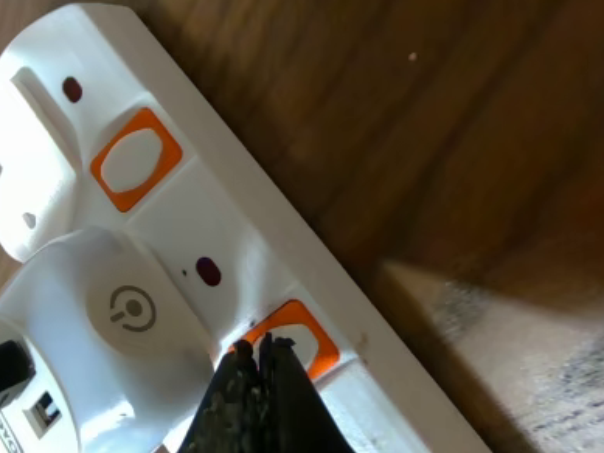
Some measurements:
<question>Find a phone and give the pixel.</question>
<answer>no phone visible</answer>
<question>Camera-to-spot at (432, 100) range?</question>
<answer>10.4 centimetres</answer>
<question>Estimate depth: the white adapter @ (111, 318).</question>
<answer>9.0 centimetres</answer>
